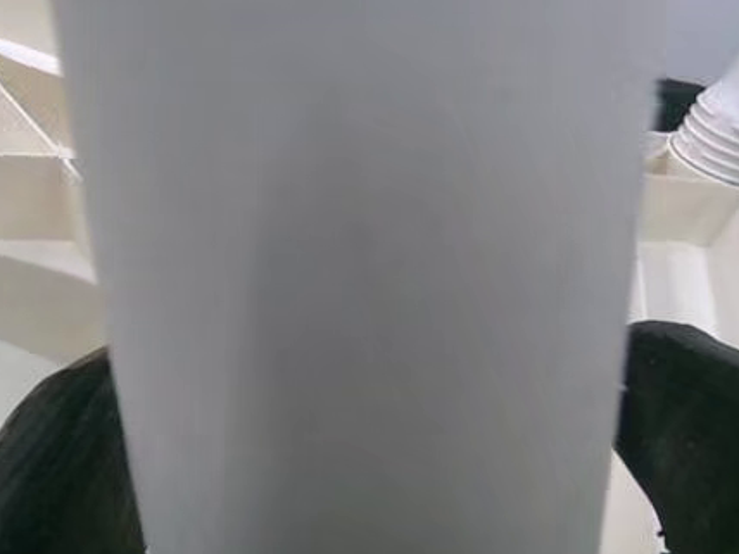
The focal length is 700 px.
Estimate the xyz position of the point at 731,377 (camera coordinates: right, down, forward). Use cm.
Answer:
(3.9, 1.1, 7.7)

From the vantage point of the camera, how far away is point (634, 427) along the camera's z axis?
87mm

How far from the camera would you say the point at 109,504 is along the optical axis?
6.6 centimetres

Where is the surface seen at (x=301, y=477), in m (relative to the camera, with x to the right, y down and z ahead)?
(-0.006, 0.016, 0.055)

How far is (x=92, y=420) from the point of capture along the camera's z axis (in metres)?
0.067

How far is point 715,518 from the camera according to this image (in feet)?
0.236

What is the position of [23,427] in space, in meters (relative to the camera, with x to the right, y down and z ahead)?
(-0.034, 0.015, 0.066)

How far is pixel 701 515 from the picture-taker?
7.4 centimetres

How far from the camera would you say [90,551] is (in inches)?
2.51

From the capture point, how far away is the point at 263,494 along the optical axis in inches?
2.24

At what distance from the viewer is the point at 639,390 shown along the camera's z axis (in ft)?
0.281

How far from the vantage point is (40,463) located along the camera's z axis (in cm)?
6.2
